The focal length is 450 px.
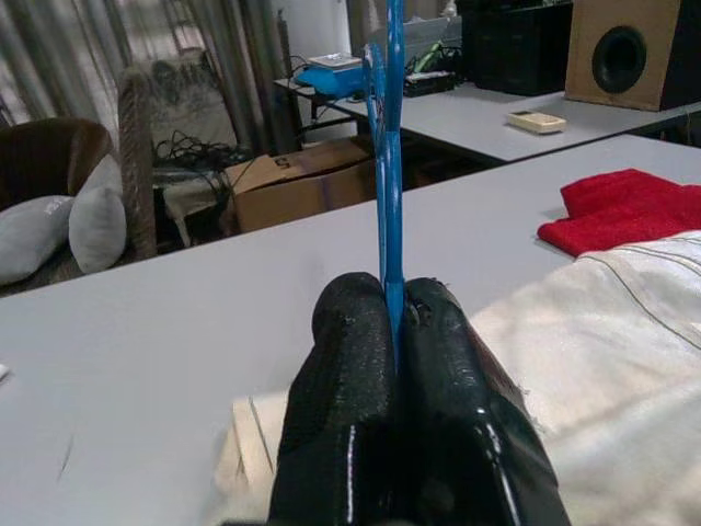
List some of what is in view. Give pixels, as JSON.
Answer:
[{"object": "hanger", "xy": [389, 164]}]

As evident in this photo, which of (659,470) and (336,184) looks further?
(336,184)

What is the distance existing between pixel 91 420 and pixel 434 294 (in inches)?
11.65

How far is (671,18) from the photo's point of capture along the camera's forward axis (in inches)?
27.46

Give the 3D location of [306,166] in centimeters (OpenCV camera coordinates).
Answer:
(-14.2, -28.5, 129.2)

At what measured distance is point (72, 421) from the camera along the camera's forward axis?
0.290 metres

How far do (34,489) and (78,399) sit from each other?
0.068m

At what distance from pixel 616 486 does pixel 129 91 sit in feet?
3.831

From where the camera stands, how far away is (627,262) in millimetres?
252

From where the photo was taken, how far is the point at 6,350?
0.372m

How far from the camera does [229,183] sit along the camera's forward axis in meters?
1.278

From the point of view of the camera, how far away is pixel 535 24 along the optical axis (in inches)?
35.70

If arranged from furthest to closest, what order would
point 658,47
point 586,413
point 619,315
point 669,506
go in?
point 658,47, point 619,315, point 586,413, point 669,506

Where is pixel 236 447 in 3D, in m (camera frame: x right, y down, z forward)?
(-0.062, 0.096, 0.233)

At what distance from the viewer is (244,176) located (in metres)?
1.225

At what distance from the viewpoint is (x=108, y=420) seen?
28.6 centimetres

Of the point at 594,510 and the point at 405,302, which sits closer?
the point at 405,302

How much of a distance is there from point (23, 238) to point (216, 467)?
1042 mm
